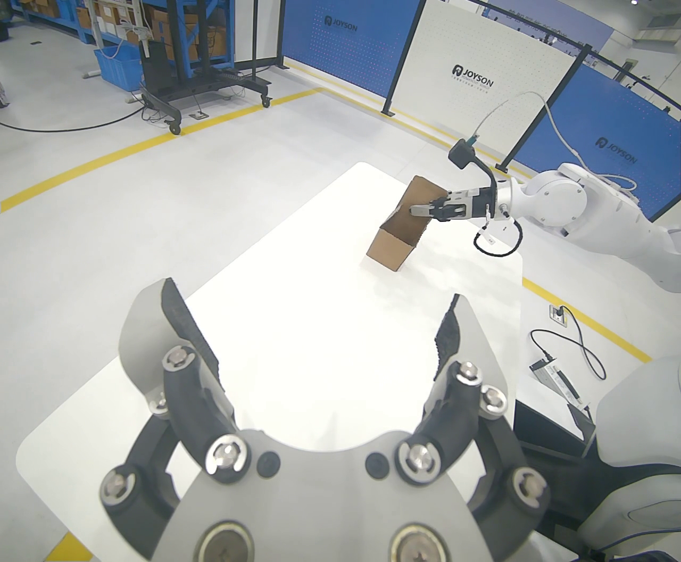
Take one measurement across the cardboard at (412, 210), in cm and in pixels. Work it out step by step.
True span ≈ 19.5 cm
Endpoints: (381, 263), (430, 182)
Apparent span = √((430 − 381)² + (263 − 182)²) = 95 px
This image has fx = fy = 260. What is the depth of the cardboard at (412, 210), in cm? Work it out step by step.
Depth = focal length × true span / apparent span = 260 × 19.5 / 95 = 53.4 cm
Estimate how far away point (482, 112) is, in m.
2.438
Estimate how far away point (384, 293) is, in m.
0.540
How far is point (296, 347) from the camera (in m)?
0.424
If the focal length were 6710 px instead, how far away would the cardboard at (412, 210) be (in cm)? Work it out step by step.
Depth = focal length × true span / apparent span = 6710 × 19.5 / 95 = 1377.3 cm
